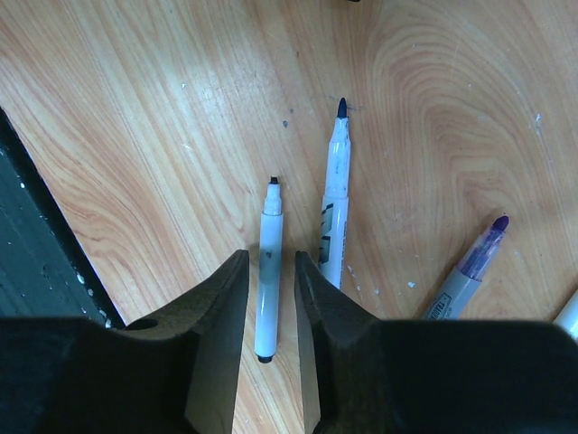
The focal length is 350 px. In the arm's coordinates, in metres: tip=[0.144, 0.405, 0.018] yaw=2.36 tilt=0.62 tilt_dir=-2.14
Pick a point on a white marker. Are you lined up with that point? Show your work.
White marker: pixel (272, 217)
Going straight down, the gripper lands at: (271, 261)
Offset right in the image ≈ 0.001 m
Offset up in the image ≈ 0.019 m
Image right, in the arm's axes = (cos(yaw), sin(yaw)) = (cos(2.36), sin(2.36)) = (-0.710, 0.704)
Image up, in the arm's axes = (-sin(yaw), cos(yaw)) = (-0.704, -0.710)
Move = offset right × image right + offset up × image up = 0.001 × (-0.710, 0.704) + 0.019 × (-0.704, -0.710) = (-0.014, -0.013) m
Goal = tip + move = (0.144, 0.405) + (-0.014, -0.013) = (0.130, 0.392) m
Length of the move = √((-0.014)² + (-0.013)²) = 0.019 m
Lined up (within 0.02 m)? 0.019 < 0.02, so yes
